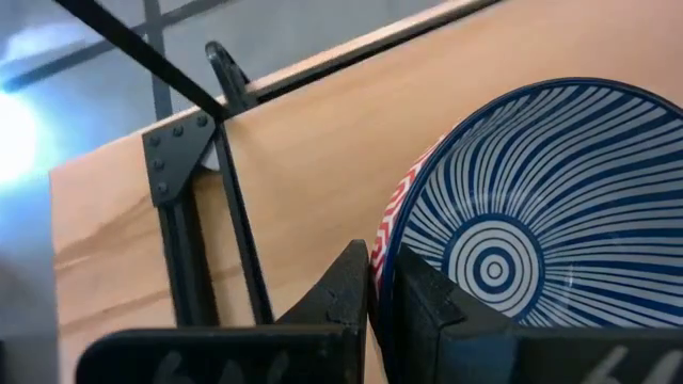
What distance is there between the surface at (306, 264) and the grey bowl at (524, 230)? Around 0.120 m
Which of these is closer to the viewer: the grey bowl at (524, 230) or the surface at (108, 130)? The grey bowl at (524, 230)
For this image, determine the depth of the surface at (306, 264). Around 0.208 m
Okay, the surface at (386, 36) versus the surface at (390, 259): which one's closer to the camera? The surface at (390, 259)
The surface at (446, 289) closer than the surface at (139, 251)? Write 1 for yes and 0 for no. 1
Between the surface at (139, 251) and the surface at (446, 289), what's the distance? Around 0.282 m
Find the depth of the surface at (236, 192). Around 0.246 m
